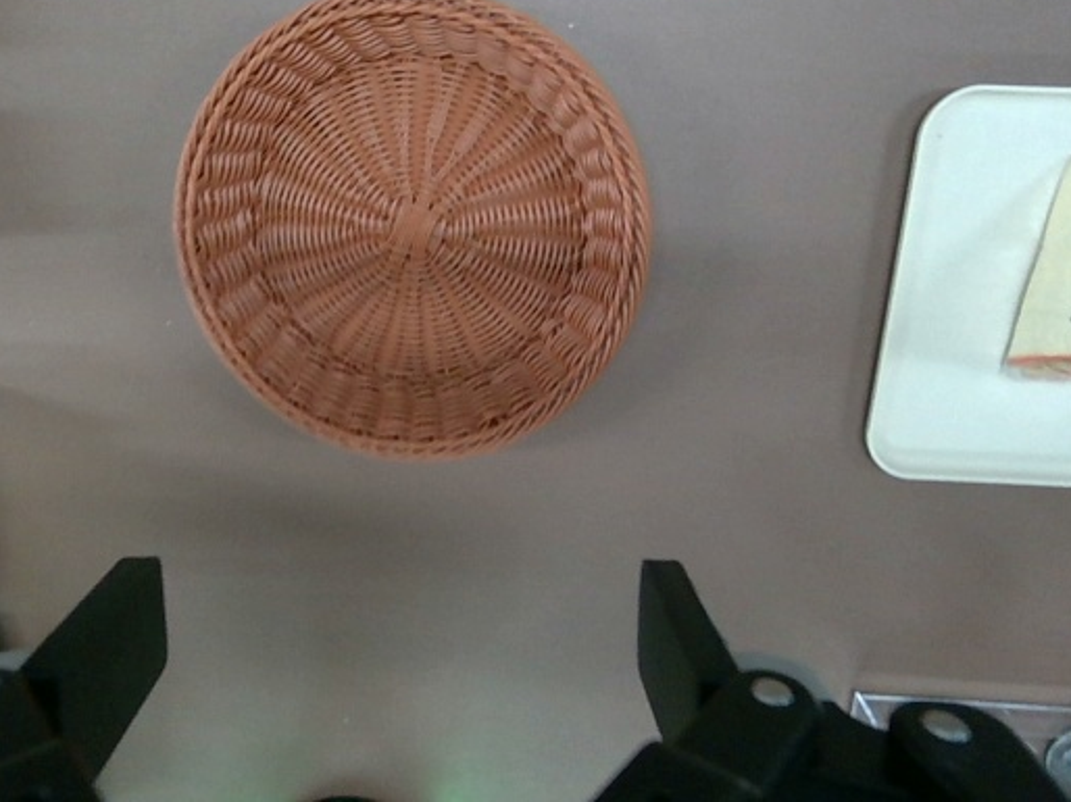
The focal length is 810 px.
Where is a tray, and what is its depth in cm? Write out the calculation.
Position in the image: (963, 344)
Opposite edges: (997, 483), (1009, 89)
Size in pixels = sqrt((1009 - 997)^2 + (483 - 89)^2) = 394 px
Actual size ≈ 26.9 cm
Distance = focal length * actual size / size in pixels = 810 * 26.9 / 394 = 55.3 cm
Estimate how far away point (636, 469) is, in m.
0.59
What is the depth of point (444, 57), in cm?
50.3
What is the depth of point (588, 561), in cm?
60.8
